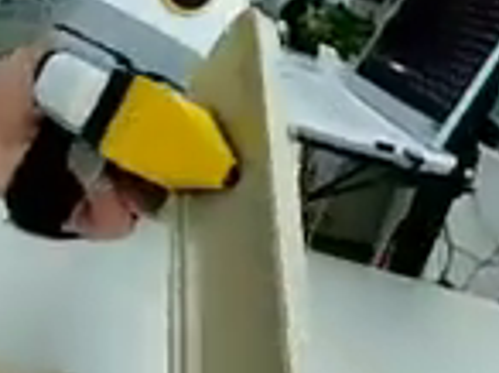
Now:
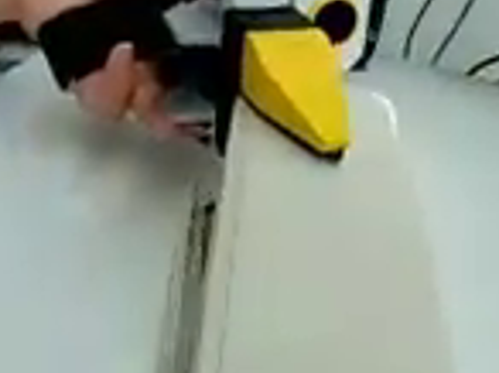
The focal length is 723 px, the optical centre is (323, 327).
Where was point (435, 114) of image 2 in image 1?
hidden
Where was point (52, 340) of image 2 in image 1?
out of view
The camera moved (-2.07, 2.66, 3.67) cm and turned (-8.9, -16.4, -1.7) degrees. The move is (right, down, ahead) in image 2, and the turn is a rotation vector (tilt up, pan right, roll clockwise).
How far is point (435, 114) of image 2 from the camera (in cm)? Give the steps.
Match in image 1: hidden, so can't triangulate
Depth ≈ 46.1 cm
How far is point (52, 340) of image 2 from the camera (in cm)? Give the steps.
Match in image 1: out of view, so can't triangulate
Depth ≈ 20.9 cm
